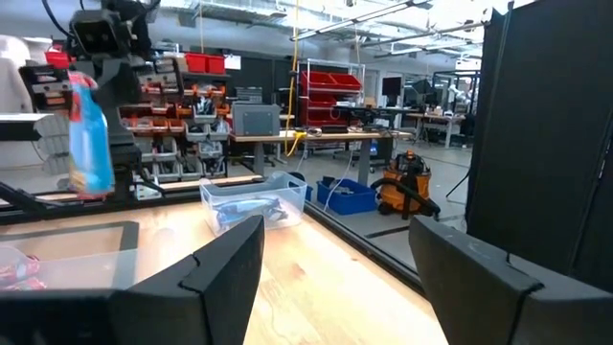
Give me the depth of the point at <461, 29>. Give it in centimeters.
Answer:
498.8
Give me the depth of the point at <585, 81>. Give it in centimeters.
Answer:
154.8
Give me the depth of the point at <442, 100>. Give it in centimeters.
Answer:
524.7
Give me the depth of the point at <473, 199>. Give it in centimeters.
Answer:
244.4
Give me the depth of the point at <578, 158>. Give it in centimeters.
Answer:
157.7
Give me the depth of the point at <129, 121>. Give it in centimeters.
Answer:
206.2
